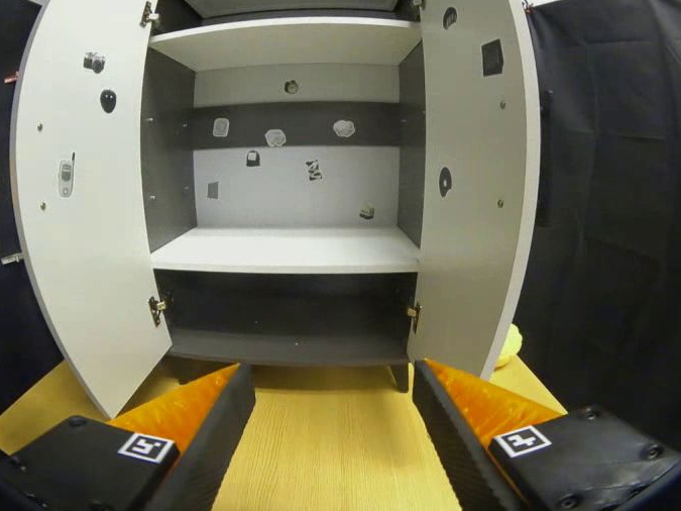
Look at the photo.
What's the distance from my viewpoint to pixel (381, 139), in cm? About 63.5cm.
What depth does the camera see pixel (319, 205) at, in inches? Estimated at 26.8in.
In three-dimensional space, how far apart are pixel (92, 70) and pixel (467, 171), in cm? Straight line: 48.0cm.
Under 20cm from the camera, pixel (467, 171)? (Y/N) N
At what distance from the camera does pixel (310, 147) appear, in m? It's about 0.634m away.
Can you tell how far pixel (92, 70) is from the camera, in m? About 0.249m.
